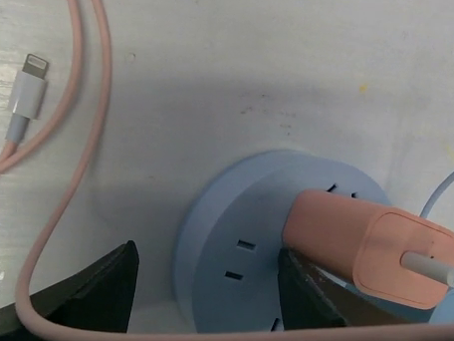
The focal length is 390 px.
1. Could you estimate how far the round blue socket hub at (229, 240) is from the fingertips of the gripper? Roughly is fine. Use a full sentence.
The Euclidean distance from the gripper fingertips to the round blue socket hub at (229, 240) is 1 centimetre.
